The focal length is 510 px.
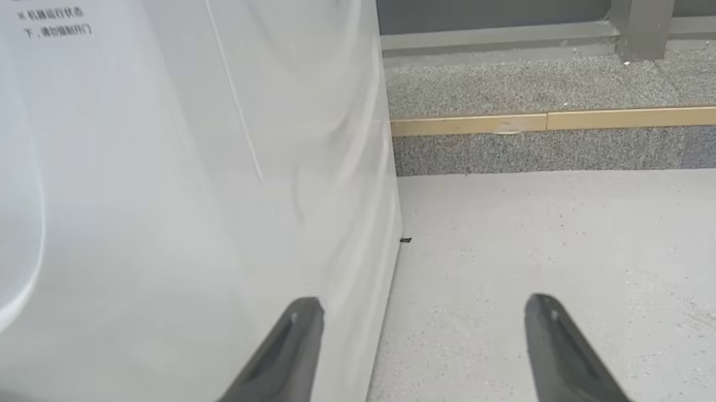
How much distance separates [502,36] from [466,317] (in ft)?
2.019

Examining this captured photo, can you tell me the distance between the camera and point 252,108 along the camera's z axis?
288mm

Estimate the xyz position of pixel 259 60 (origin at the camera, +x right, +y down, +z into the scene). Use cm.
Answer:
(-5.4, -7.8, 29.7)

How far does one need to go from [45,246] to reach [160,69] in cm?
13.7

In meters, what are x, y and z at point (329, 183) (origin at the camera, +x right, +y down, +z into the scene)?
(-0.023, -0.013, 0.419)

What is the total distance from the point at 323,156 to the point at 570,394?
13.31 inches

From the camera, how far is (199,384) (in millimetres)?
340

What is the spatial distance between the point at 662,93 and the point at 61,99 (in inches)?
35.11

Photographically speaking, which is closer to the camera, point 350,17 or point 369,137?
point 350,17

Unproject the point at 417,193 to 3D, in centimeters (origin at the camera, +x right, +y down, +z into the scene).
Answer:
(10.2, -1.3, 88.3)

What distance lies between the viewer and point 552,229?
0.753 metres

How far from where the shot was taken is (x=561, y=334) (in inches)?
3.51

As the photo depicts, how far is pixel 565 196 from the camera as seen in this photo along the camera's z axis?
818 mm

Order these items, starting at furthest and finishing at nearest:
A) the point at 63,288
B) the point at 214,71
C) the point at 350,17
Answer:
the point at 350,17 → the point at 63,288 → the point at 214,71

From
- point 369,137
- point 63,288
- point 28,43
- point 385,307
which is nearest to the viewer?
point 28,43

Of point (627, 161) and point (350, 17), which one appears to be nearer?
point (350, 17)

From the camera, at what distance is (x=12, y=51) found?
22.5 centimetres

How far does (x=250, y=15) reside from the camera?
288 mm

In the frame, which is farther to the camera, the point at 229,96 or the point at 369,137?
the point at 369,137

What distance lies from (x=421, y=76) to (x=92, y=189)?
0.771 meters

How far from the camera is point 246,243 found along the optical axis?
0.280 m

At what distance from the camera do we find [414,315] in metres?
0.643

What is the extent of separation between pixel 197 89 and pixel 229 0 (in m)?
0.057
